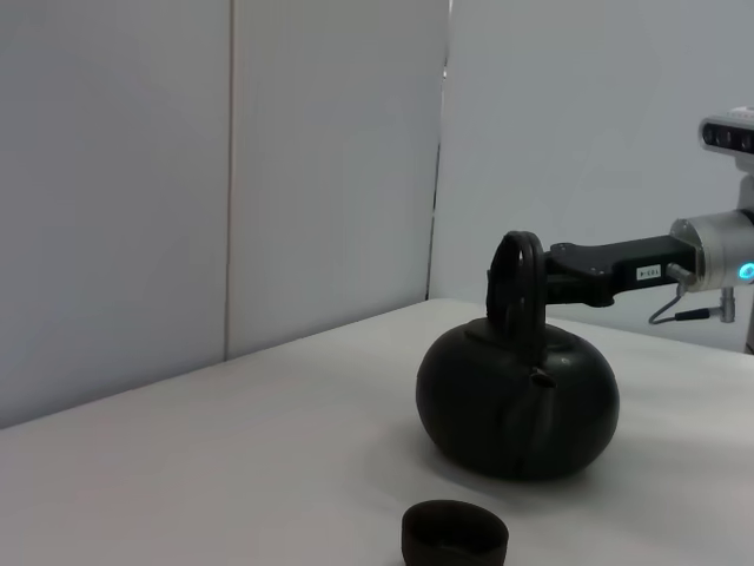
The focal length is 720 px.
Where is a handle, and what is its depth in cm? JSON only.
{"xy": [516, 277], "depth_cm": 45.4}
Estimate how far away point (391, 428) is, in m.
0.536
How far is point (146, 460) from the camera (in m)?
0.466
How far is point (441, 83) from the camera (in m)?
0.944
